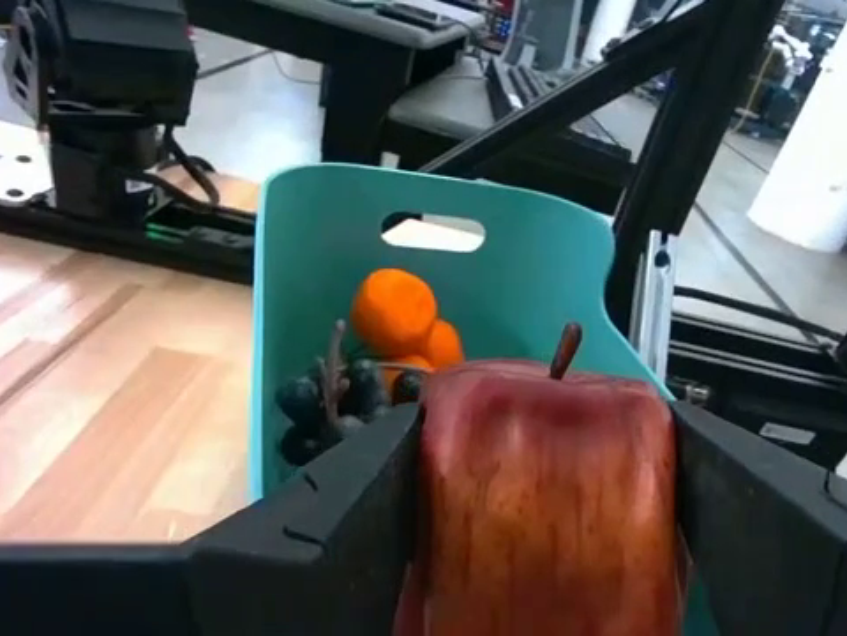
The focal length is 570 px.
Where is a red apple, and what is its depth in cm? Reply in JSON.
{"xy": [542, 486], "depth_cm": 8.7}
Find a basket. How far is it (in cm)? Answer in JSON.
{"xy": [323, 248], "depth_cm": 29.9}
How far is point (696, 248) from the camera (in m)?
3.350
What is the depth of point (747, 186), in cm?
501.3
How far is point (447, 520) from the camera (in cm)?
8.6
